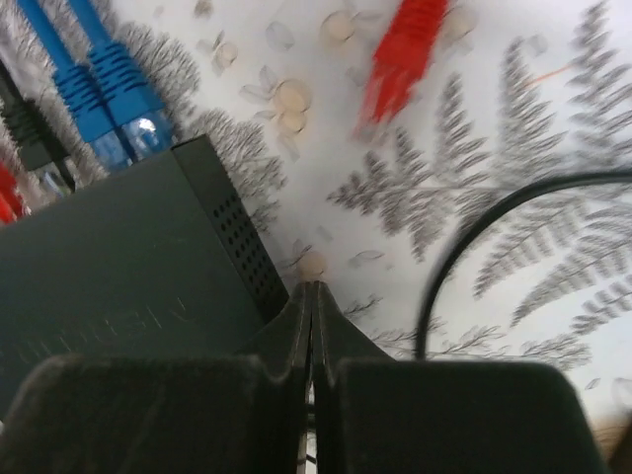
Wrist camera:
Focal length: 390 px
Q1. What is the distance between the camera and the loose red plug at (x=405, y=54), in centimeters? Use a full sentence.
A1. The range from the camera to the loose red plug at (x=405, y=54) is 10.6cm.

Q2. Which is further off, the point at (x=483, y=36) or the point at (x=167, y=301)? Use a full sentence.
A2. Of the two, the point at (x=483, y=36) and the point at (x=167, y=301), the farther is the point at (x=167, y=301).

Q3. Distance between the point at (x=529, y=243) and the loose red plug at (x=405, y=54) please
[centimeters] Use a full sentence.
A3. The vector from the point at (x=529, y=243) to the loose red plug at (x=405, y=54) has a length of 7.3cm.

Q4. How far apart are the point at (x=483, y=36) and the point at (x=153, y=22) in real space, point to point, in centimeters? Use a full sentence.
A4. The vector from the point at (x=483, y=36) to the point at (x=153, y=22) has a length of 9.9cm.

